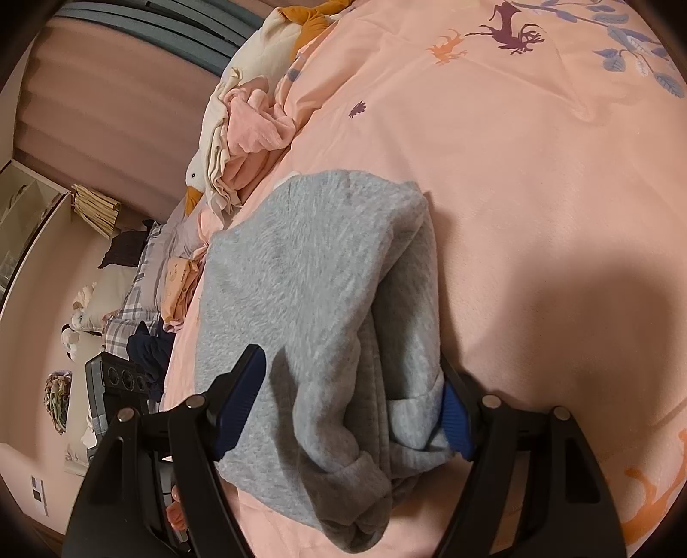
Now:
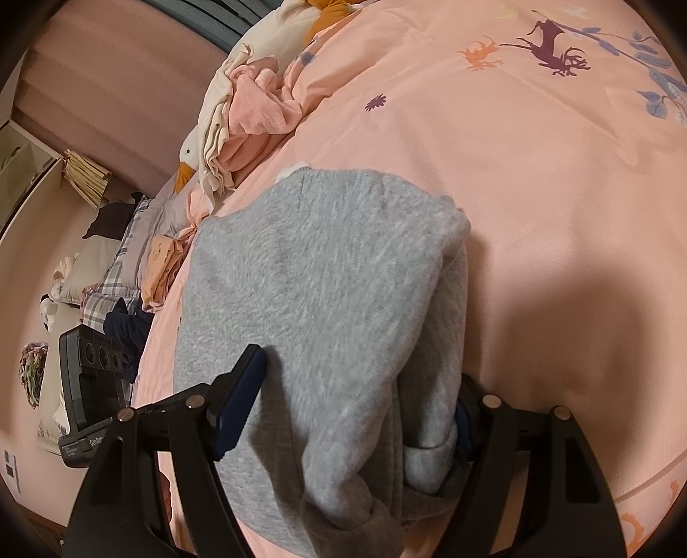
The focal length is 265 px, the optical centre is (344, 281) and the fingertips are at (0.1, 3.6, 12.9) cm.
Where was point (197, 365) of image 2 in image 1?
[213, 362]
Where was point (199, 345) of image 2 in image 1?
[215, 343]
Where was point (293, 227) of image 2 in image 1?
[286, 227]
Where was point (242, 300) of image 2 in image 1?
[249, 295]
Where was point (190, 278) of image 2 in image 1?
[206, 287]
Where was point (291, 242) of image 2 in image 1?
[285, 240]
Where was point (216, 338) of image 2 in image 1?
[229, 334]
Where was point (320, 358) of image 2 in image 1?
[307, 326]
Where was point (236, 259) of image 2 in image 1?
[243, 262]
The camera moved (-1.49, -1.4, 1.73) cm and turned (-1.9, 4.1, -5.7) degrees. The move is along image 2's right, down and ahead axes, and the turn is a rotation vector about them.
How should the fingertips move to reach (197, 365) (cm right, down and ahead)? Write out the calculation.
Same point in image 1: (213, 362)
Lens distortion: too large to triangulate
Depth ≈ 15.7 cm
Right of the camera ≈ -10.3 cm
Down from the camera ≈ 5.9 cm
From the fingertips = (right, down, depth) - fingertips = (-10.3, 5.9, 15.7) - (0.1, 3.6, 12.9) = (-10.4, 2.3, 2.8) cm
Would the fingertips close on that exact spot? no
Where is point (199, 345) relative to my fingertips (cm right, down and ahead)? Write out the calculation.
Same point in image 1: (215, 343)
Lens distortion: too large to triangulate
Depth ≈ 16.3 cm
Right of the camera ≈ -10.3 cm
Down from the camera ≈ 4.5 cm
From the fingertips = (right, down, depth) - fingertips = (-10.3, 4.5, 16.3) - (0.1, 3.6, 12.9) = (-10.4, 0.9, 3.4) cm
Would the fingertips close on that exact spot? no
